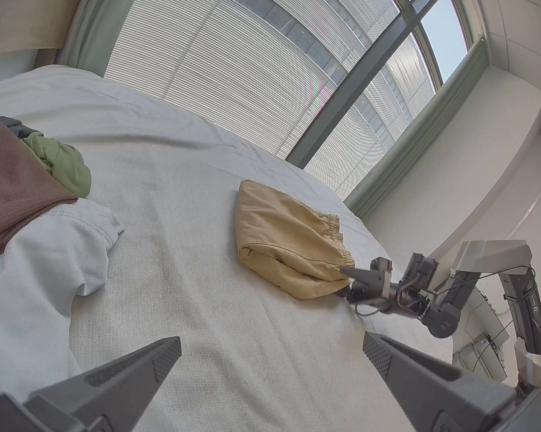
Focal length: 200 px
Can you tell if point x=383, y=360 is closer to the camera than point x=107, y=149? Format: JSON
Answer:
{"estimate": true}
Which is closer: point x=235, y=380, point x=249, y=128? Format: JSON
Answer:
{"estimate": "point x=235, y=380"}
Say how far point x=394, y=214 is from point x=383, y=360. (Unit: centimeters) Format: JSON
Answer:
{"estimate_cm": 215.2}
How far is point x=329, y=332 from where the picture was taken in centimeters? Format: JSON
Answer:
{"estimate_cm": 26.3}
